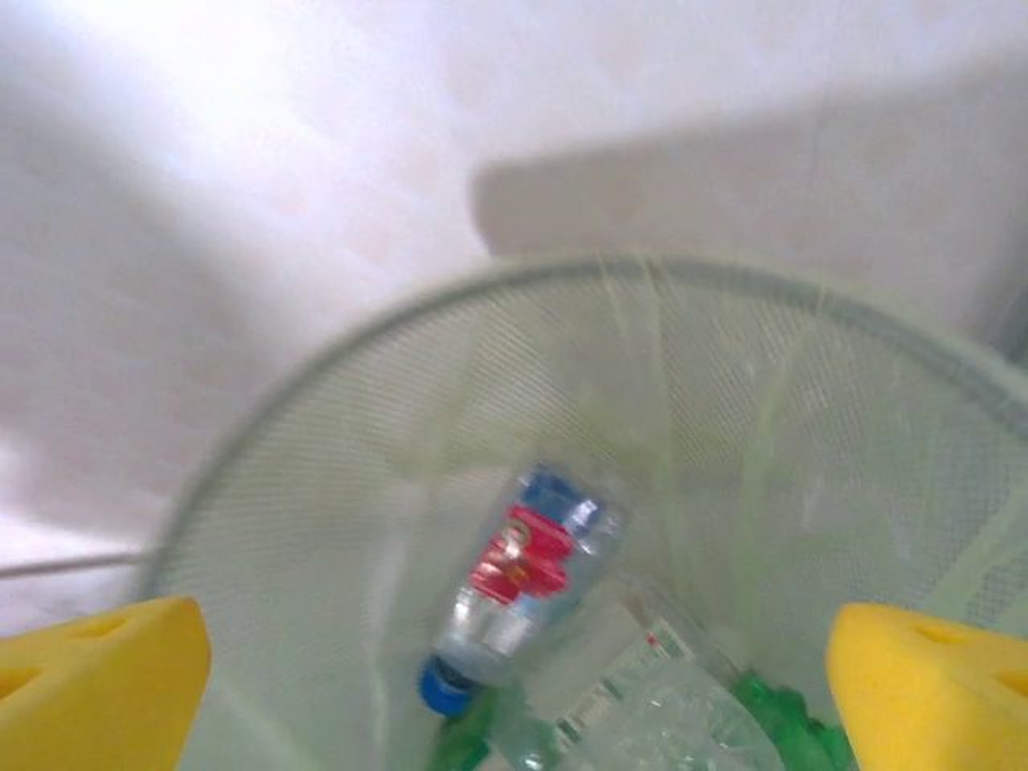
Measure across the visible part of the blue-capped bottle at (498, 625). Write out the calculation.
Real span ≈ 14.8 cm
Edges: (445, 714), (586, 479)
Apparent span = sqrt((586 - 445)^2 + (714 - 479)^2) = 274 px
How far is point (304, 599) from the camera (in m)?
0.239
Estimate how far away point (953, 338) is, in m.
0.188
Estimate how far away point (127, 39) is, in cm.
24.1
